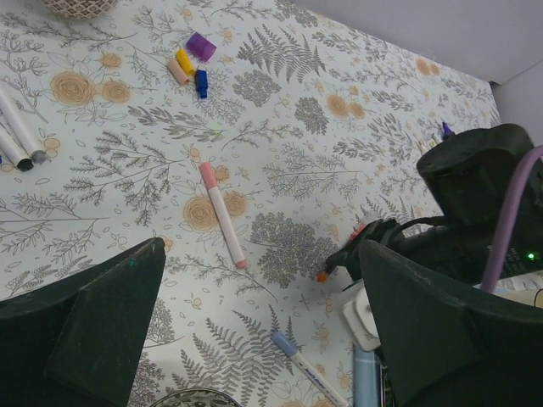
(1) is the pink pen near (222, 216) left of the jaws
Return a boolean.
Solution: True
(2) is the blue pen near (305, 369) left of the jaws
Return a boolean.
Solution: False
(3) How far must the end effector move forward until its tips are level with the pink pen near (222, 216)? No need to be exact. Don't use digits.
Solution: Fourteen centimetres
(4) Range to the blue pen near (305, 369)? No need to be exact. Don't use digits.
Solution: Thirty-six centimetres
